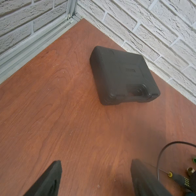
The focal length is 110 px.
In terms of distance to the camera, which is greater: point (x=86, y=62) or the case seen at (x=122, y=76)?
point (x=86, y=62)

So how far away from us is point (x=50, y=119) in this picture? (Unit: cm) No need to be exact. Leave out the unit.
27

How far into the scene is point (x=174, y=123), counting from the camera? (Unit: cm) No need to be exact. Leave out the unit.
47

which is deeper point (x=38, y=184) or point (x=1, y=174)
point (x=1, y=174)

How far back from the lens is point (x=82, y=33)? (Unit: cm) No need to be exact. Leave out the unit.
47

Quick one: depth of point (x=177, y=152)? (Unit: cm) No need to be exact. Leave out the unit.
40

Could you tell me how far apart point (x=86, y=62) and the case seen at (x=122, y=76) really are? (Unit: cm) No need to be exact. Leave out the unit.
14

